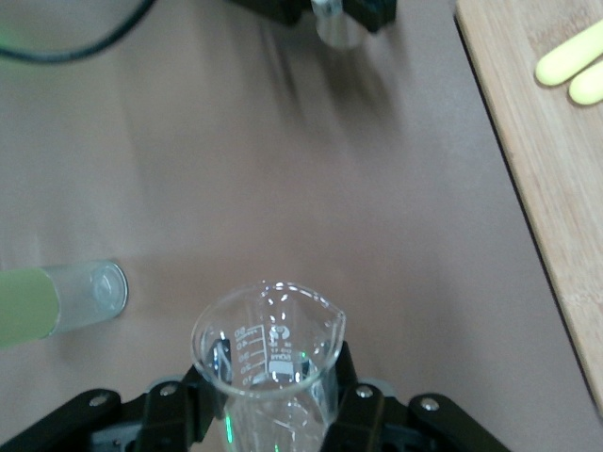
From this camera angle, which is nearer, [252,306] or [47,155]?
[252,306]

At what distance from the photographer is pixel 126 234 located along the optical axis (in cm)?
42.4

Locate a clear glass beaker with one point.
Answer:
(268, 348)

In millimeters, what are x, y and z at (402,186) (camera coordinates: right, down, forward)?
(84, -35, 309)

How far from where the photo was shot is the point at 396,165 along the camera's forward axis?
31.0cm

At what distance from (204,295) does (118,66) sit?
0.944 feet

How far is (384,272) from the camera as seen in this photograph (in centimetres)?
31.6

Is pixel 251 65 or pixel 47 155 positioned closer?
pixel 251 65

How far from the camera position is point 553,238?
0.26 meters

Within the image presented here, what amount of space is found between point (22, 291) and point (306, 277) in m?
0.26

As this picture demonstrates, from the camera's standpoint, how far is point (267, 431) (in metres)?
0.14

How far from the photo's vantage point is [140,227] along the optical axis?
16.39 inches

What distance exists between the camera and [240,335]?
189mm

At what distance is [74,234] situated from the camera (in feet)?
1.50

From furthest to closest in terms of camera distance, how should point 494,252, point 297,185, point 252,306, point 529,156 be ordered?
point 297,185 > point 494,252 > point 529,156 > point 252,306

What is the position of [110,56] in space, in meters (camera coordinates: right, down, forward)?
(-0.229, -0.204, 0.429)

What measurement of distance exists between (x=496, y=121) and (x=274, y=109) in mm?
193

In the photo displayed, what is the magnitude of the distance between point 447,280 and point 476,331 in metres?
0.05
